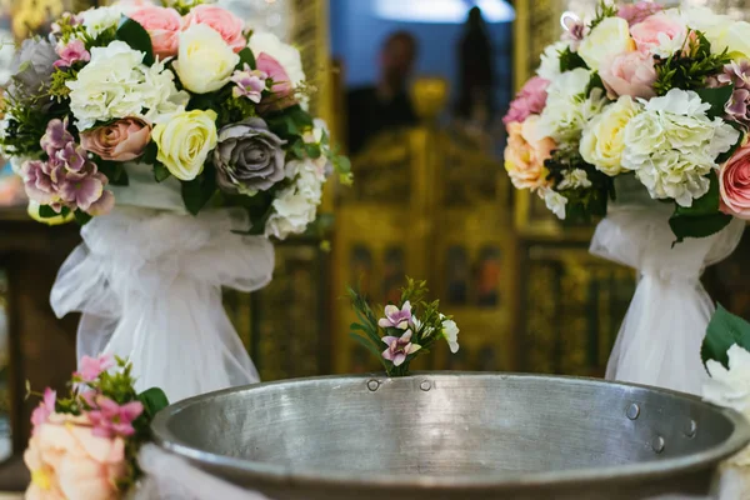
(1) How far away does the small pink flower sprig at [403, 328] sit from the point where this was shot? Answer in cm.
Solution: 175.4 cm
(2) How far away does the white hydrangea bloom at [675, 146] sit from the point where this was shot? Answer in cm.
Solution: 199.5 cm
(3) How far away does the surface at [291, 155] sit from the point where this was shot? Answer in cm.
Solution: 222.0 cm
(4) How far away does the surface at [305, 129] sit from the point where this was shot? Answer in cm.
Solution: 225.4 cm
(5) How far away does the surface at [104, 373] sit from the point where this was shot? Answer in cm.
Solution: 152.5 cm
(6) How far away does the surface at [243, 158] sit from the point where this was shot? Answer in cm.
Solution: 211.5 cm
